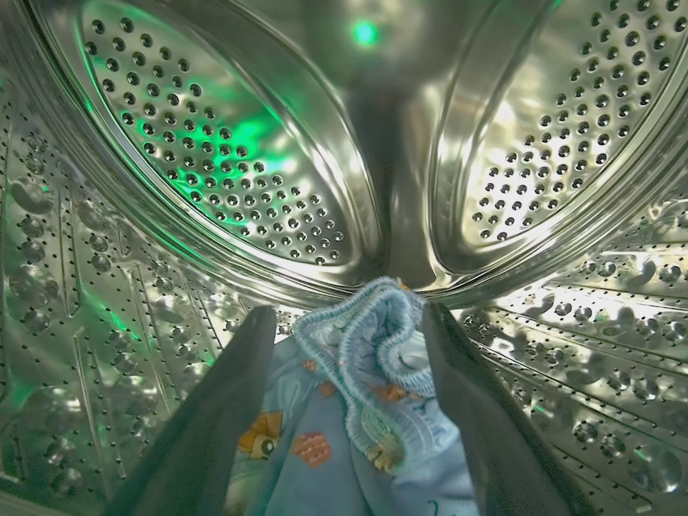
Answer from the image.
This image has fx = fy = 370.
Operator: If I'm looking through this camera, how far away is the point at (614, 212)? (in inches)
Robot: Approximately 10.3 inches.
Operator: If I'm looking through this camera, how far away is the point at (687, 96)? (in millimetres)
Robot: It's 221 millimetres away.
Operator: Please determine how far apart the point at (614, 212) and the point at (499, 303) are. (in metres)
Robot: Straight line: 0.110 metres.
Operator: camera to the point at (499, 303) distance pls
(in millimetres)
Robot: It's roughly 310 millimetres from the lens.
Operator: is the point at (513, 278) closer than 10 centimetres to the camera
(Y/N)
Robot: N
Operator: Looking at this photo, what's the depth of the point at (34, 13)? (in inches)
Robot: It's about 8.1 inches away.
